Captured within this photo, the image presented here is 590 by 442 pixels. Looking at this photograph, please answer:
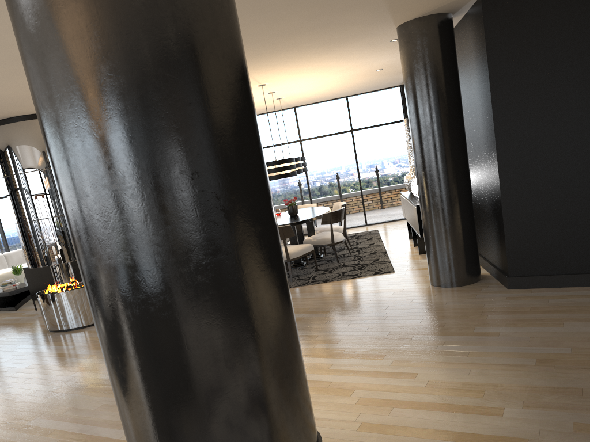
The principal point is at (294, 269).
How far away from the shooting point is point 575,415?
2.76m

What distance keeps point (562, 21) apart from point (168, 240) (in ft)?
13.4

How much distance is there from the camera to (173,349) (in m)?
2.07

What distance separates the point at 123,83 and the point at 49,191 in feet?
16.6

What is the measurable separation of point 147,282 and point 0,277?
980 centimetres

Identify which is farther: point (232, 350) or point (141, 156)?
point (232, 350)

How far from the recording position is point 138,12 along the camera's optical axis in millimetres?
1844

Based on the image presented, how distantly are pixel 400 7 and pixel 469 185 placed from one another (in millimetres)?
1904

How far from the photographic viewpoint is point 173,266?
6.60ft

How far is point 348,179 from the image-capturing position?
35.7 ft

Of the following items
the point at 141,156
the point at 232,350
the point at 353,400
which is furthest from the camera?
the point at 353,400

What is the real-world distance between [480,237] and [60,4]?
5200 millimetres

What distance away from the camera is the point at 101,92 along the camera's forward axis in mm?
1870

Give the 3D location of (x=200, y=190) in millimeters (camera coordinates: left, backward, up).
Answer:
(372, -2006, 312)

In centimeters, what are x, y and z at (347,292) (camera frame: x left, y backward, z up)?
(-62, -606, -27)

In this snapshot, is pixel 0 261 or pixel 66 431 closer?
pixel 66 431

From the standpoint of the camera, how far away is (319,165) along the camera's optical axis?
429 inches

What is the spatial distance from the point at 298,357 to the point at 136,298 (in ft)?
2.65

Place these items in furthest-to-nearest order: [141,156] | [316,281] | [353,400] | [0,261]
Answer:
[0,261]
[316,281]
[353,400]
[141,156]

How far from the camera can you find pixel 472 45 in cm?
505

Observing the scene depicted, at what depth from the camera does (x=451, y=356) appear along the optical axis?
3.78 m

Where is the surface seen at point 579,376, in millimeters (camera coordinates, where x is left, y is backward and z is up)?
(-1762, -3152, -664)

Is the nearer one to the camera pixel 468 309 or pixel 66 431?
pixel 66 431
